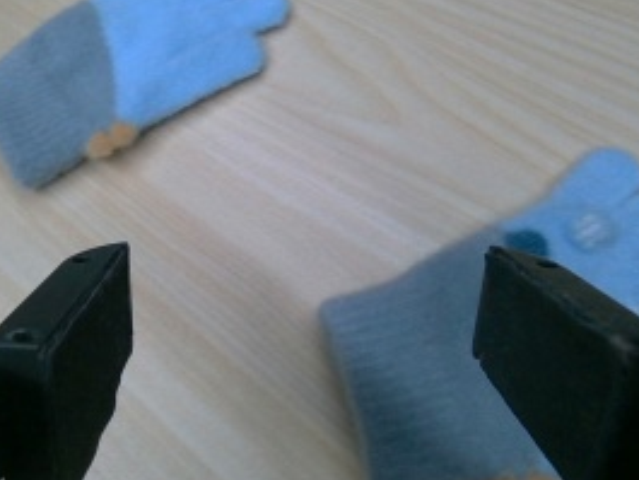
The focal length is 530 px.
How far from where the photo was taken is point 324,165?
0.615ft

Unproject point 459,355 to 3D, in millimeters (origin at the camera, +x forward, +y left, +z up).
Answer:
(147, -37, -31)

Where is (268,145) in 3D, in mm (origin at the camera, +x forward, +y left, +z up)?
(191, 19, 34)

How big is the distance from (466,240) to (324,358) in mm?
56

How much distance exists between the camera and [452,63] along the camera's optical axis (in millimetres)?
202

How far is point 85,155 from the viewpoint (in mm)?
183

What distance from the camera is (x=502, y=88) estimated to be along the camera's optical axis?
19.7 centimetres

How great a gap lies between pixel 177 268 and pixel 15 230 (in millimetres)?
65

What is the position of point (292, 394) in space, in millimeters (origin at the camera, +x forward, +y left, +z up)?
(158, 8, -46)

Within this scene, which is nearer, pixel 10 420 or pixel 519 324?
pixel 10 420

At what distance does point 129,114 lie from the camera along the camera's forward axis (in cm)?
18.4

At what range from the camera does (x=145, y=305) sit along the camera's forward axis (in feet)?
0.555

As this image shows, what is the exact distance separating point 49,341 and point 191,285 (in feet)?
0.360

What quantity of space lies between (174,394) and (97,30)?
14.4 centimetres

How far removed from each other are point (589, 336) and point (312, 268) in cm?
10.6

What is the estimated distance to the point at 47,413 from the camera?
0.062 m

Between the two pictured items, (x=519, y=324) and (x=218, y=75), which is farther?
(x=218, y=75)

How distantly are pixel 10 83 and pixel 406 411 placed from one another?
17.8 centimetres

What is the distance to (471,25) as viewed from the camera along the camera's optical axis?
0.208 m

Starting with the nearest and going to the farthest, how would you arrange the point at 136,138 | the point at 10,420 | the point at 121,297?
the point at 10,420 < the point at 121,297 < the point at 136,138

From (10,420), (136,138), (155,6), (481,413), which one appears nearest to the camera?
(10,420)

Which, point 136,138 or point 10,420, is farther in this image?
point 136,138

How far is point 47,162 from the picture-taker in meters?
0.177
